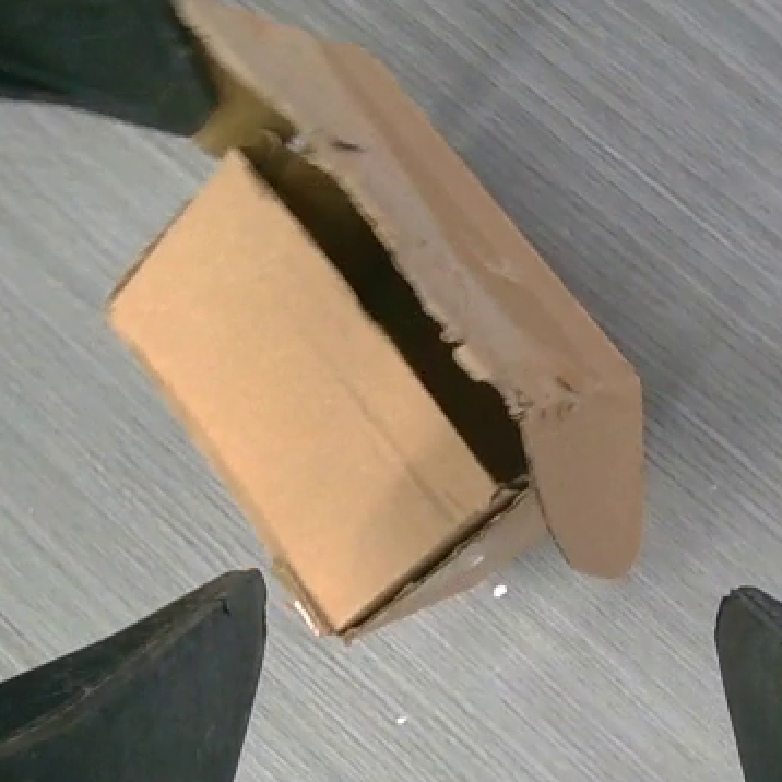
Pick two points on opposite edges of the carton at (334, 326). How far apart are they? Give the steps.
True size: about 9.3 cm
Endpoints: (187, 423), (503, 216)
Size in the image = sqrt((503 - 187)^2 + (423 - 216)^2) = 378 px
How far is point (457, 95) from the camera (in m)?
0.299
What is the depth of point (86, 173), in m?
0.326
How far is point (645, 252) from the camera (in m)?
0.292
